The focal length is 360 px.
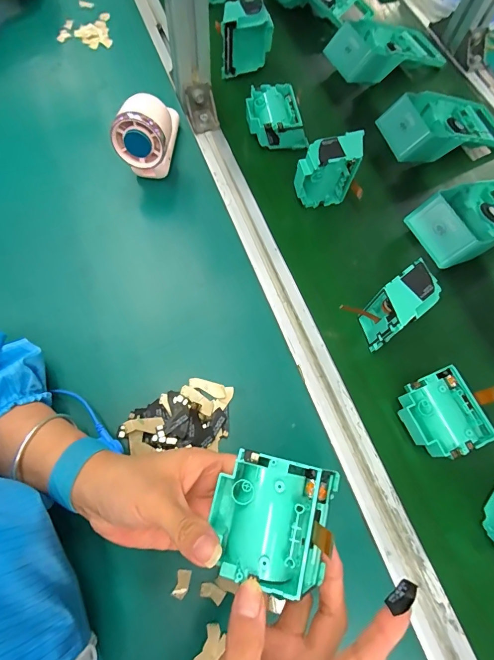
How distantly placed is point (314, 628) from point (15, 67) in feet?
2.421

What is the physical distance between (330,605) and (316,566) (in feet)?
0.083

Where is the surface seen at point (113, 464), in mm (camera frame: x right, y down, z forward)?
(-95, 95, 254)

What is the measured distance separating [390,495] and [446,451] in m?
0.064

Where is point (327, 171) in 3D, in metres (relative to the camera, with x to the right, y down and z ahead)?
(0.091, -0.178, 0.404)

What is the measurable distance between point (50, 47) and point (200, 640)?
74.6 cm

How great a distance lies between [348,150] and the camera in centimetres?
39.4

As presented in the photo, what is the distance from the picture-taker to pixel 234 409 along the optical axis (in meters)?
0.352

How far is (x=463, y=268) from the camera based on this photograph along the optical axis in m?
0.439

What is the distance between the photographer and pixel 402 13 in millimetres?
660

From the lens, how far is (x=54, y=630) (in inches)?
8.07

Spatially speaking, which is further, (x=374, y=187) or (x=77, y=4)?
(x=77, y=4)

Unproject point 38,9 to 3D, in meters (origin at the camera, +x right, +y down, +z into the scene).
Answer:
(-0.328, -0.504, 0.565)

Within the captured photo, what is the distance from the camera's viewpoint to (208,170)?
46.3 cm

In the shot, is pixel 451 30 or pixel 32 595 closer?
pixel 32 595

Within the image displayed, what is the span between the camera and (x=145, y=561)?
0.303 metres

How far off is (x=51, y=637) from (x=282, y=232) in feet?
1.417

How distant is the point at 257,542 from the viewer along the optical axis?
0.722 feet

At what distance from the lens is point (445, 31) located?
1.906 feet

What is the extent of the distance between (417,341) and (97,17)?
0.671 metres

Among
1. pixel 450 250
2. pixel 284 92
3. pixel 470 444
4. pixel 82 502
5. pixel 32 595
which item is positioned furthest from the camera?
pixel 284 92

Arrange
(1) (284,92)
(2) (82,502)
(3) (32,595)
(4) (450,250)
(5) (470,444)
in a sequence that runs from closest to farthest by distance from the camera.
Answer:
(3) (32,595)
(2) (82,502)
(5) (470,444)
(4) (450,250)
(1) (284,92)

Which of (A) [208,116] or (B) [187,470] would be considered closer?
(B) [187,470]
